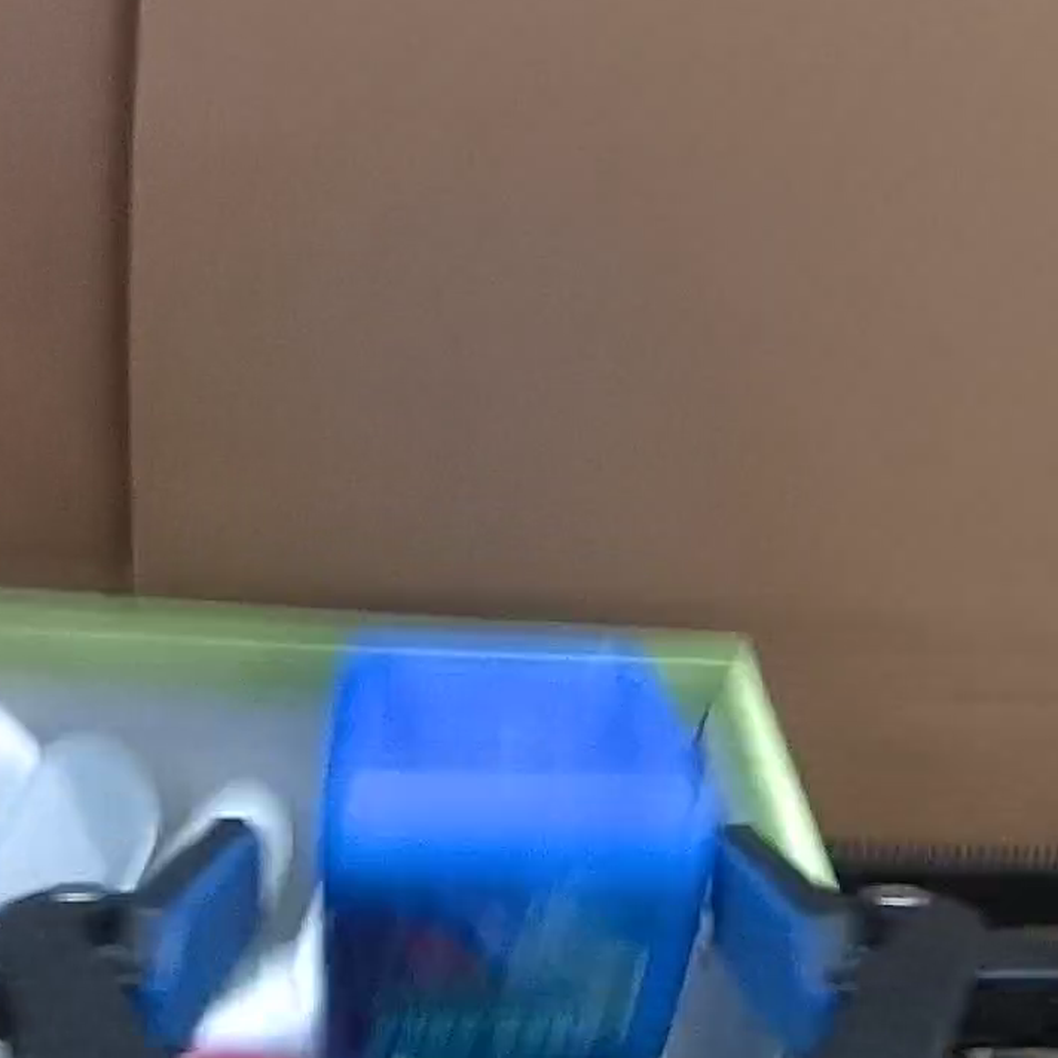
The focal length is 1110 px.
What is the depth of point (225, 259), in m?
0.187
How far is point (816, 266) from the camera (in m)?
0.192
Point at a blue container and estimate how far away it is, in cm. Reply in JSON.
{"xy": [522, 806], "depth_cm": 11.8}
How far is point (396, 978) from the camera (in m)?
0.120
